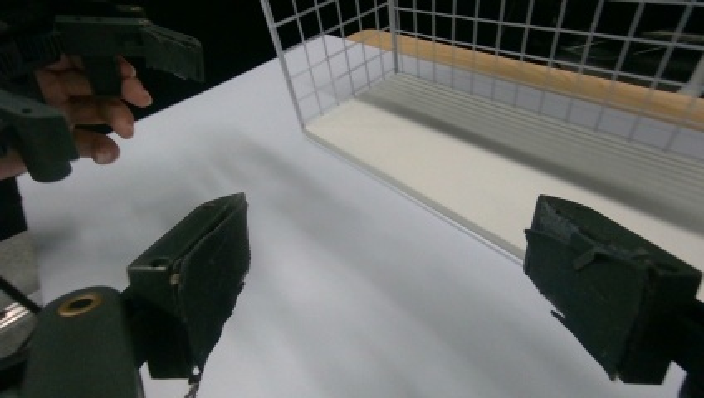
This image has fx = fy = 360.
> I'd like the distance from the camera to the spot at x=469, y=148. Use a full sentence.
The picture puts the spot at x=469, y=148 at a depth of 32.7 cm.
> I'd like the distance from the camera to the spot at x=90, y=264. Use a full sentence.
The picture puts the spot at x=90, y=264 at a depth of 31.3 cm.
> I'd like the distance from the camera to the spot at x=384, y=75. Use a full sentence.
The picture puts the spot at x=384, y=75 at a depth of 47.9 cm.
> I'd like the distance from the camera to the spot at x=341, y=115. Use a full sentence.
The picture puts the spot at x=341, y=115 at a depth of 40.4 cm.
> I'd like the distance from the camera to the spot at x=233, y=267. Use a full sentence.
The picture puts the spot at x=233, y=267 at a depth of 8.3 cm.
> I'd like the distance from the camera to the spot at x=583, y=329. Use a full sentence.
The picture puts the spot at x=583, y=329 at a depth of 7.6 cm.
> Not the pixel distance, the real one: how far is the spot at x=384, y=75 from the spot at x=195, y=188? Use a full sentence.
The real-world distance between the spot at x=384, y=75 and the spot at x=195, y=188 is approximately 27.7 cm.
